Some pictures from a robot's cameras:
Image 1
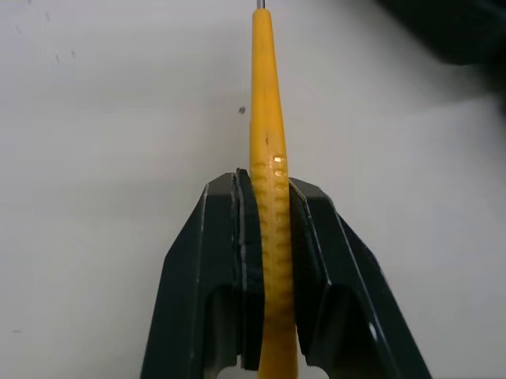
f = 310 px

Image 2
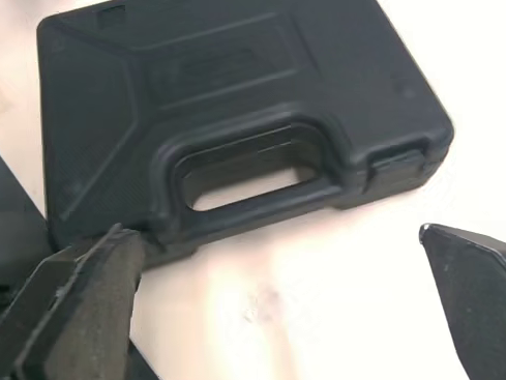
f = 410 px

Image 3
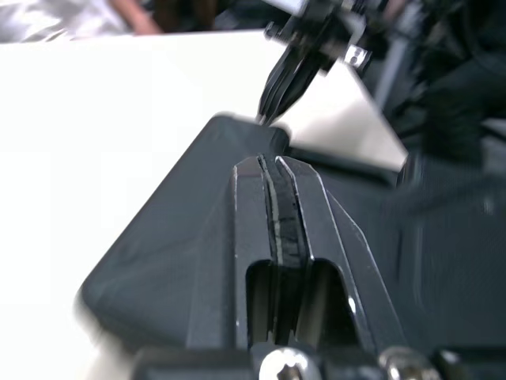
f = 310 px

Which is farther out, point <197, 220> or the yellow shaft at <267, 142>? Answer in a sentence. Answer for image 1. Checking point <197, 220> against the yellow shaft at <267, 142>, the farther from the camera turns out to be the yellow shaft at <267, 142>.
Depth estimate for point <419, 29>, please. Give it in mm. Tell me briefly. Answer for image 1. The distance between the lens and point <419, 29> is 130 mm.
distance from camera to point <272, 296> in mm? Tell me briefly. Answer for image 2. Point <272, 296> sits 240 mm from the camera.
